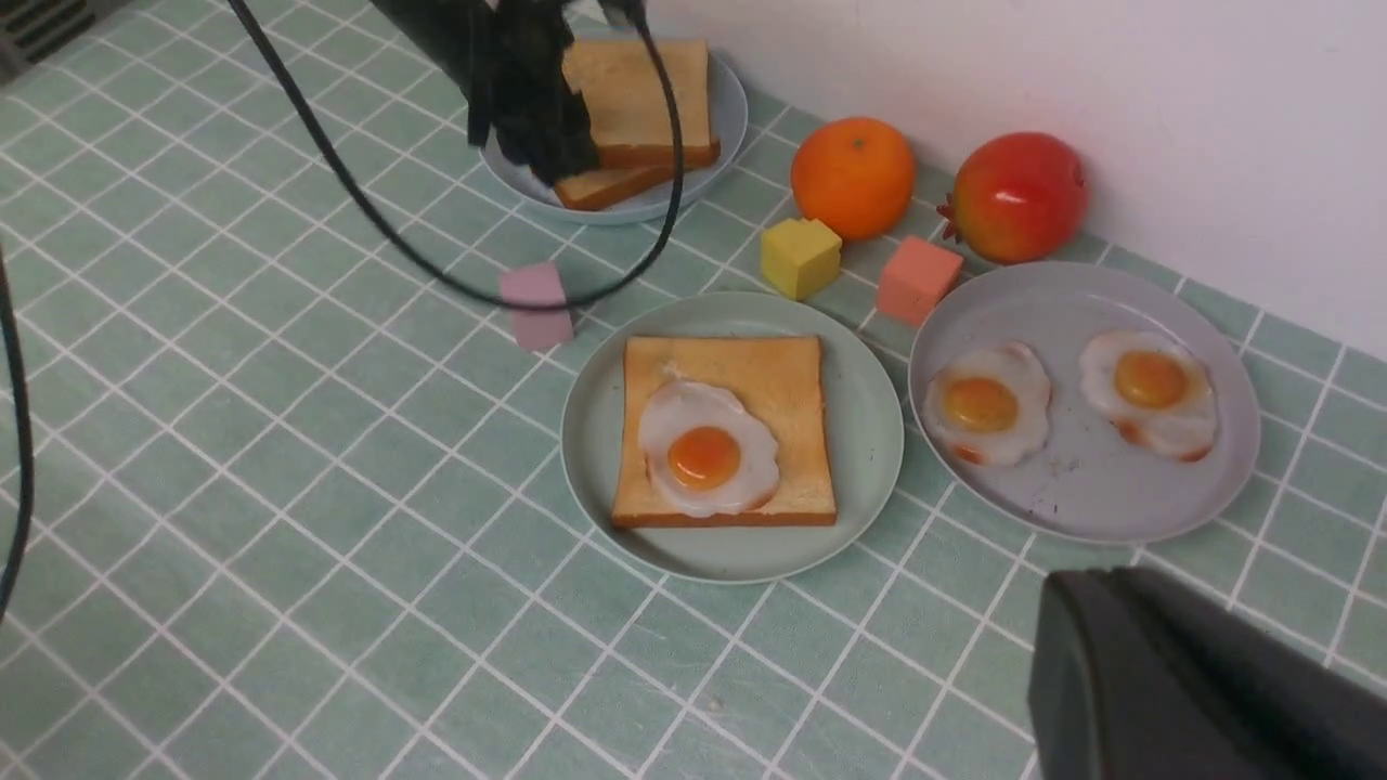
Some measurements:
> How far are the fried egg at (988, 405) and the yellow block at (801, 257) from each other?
5.5 inches.
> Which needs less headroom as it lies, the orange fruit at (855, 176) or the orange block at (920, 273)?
The orange block.
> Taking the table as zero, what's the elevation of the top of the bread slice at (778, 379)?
0.8 inches.
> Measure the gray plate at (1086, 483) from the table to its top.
0.6 inches.
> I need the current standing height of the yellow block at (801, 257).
1.4 inches.
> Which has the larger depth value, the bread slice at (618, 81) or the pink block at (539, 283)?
The bread slice.
